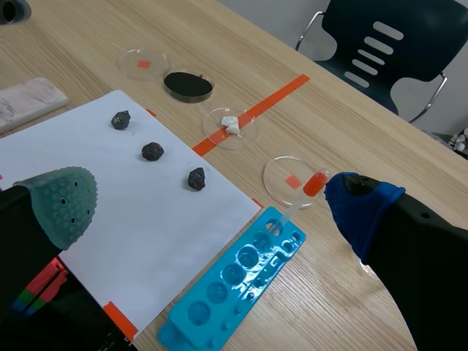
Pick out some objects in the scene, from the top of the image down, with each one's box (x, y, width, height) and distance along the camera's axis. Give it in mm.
1. dark plastic chair: [295, 0, 173, 123], 1030 mm
2. clear petri dish: [118, 49, 53, 31], 500 mm
3. clear petri dish: [163, 67, 52, 36], 491 mm
4. white paper sheet: [0, 91, 260, 241], 352 mm
5. clear petri dish: [202, 107, 56, 44], 450 mm
6. black rock: [111, 110, 20, 20], 399 mm
7. white stone: [221, 116, 17, 11], 451 mm
8. white stone: [226, 123, 14, 13], 444 mm
9. black rock: [142, 142, 23, 19], 380 mm
10. clear petri dish: [263, 156, 51, 50], 425 mm
11. black rock: [188, 167, 17, 24], 370 mm
12. plastic pipette: [268, 168, 63, 66], 235 mm

